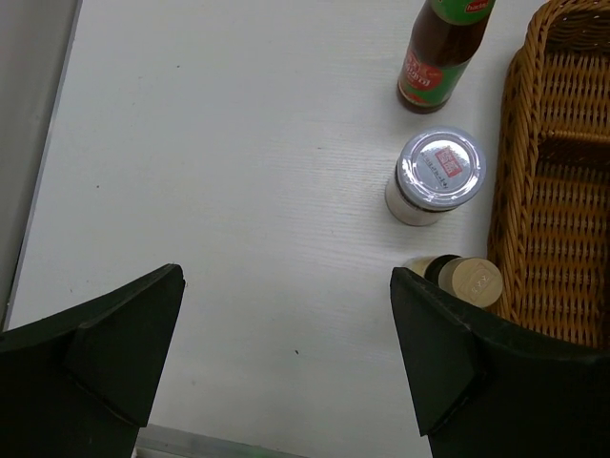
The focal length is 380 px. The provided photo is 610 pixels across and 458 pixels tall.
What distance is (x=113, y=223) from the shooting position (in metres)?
0.396

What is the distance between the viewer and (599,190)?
13.29 inches

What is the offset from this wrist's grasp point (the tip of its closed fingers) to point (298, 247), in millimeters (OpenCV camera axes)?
(6, -2, 219)

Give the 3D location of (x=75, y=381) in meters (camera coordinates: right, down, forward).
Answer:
(-0.048, 0.032, 0.081)

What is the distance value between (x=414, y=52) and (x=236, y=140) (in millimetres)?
189

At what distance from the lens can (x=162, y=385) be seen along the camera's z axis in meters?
0.368

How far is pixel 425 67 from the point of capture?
29.8 cm

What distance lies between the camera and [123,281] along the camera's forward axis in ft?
1.269

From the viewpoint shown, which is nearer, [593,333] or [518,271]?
[518,271]

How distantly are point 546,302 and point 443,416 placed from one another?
0.301 metres

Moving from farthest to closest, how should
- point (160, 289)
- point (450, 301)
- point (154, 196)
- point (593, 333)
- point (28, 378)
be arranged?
1. point (154, 196)
2. point (593, 333)
3. point (160, 289)
4. point (450, 301)
5. point (28, 378)

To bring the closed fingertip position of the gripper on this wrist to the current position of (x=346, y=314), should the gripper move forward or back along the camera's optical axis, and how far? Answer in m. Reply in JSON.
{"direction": "forward", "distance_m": 0.206}

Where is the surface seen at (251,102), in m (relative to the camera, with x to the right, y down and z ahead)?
(-0.049, -0.137, 0.395)

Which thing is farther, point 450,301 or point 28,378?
point 450,301

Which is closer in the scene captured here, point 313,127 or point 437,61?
point 437,61

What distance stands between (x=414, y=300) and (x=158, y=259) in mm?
322

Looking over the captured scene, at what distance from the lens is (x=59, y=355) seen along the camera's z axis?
0.248 ft

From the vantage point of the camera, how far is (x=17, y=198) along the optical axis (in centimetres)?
44.2

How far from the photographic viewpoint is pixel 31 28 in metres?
0.435

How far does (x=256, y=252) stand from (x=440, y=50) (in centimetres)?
23.5

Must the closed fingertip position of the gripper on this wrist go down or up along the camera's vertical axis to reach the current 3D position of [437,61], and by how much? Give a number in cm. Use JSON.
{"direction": "up", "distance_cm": 14.8}

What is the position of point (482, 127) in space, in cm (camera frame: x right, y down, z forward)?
(18.1, -10.3, 36.3)

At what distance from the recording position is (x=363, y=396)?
34.4 cm

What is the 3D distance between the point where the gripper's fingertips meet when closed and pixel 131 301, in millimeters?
61

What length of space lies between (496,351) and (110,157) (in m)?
0.428

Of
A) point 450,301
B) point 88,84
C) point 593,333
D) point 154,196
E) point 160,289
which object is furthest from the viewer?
point 88,84

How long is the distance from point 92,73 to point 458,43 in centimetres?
38.6
